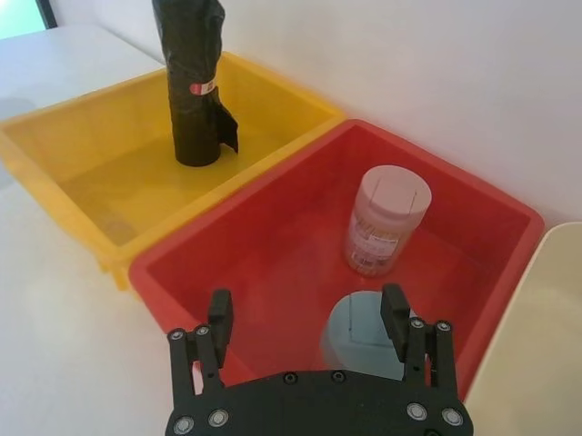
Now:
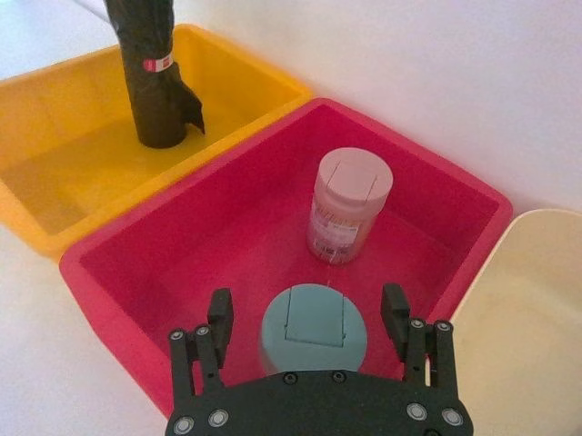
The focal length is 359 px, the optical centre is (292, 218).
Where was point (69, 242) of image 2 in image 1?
[135, 253]
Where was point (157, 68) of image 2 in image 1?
[202, 91]
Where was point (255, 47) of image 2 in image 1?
[285, 72]
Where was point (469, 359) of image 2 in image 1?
[507, 367]
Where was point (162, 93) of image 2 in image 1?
[204, 114]
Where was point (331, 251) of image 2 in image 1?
[369, 263]
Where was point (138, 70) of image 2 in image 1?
[184, 93]
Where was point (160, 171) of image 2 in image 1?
[198, 188]
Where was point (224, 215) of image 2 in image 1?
[265, 230]
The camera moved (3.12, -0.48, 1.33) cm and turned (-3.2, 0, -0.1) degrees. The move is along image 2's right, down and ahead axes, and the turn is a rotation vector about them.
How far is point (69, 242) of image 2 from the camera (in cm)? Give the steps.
In image 1: (135, 253)
Lens distortion: small
With the camera's turn undone = (135, 253) rotated by (3.2, 0, 0.1) degrees = (136, 233)
Shift in x = 136 - 69 = 67 px
Pixels from centre = 136 - 292 = -156 px
Depth = (focal length × move right - pixels from centre × move ahead) / shift = (359 × 3.12 - (-156) × 1.33) / 67 = (1120.08 - (-207.48)) / 67 = 1327.56 / 67 = 19.8 cm
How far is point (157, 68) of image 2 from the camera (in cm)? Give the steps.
In image 1: (202, 91)
Lens distortion: small
With the camera's turn undone = (202, 91) rotated by (3.2, 0, 0.1) degrees = (200, 68)
Shift in x = 200 - 157 = 43 px
Pixels from centre = 200 - 292 = -92 px
Depth = (focal length × move right - pixels from centre × move ahead) / shift = (359 × 3.12 - (-92) × 1.33) / 43 = (1120.08 - (-122.36)) / 43 = 1242.44 / 43 = 28.9 cm
